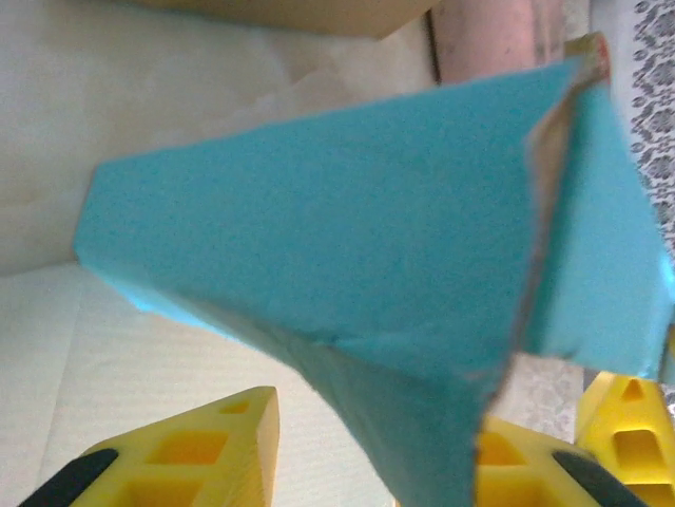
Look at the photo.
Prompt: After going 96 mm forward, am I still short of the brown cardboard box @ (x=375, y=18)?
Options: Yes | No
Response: Yes

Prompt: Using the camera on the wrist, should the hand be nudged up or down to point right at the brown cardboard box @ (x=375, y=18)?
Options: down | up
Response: up

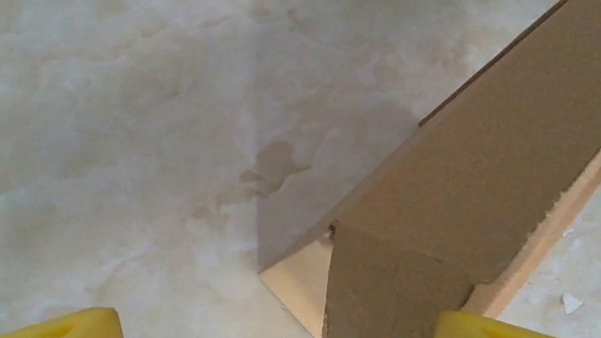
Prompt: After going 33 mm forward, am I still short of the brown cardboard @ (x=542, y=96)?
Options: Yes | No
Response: Yes

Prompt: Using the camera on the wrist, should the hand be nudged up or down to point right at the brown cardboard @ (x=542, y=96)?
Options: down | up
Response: up

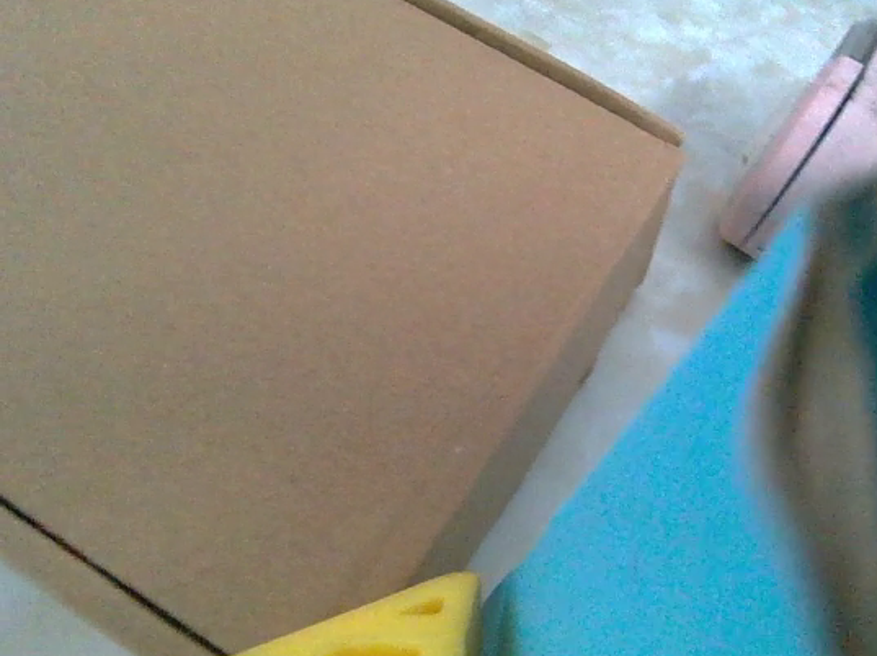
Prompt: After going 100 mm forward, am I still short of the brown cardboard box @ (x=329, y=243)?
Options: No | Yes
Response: No

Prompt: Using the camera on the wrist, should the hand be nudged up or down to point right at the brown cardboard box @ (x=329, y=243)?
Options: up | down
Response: up

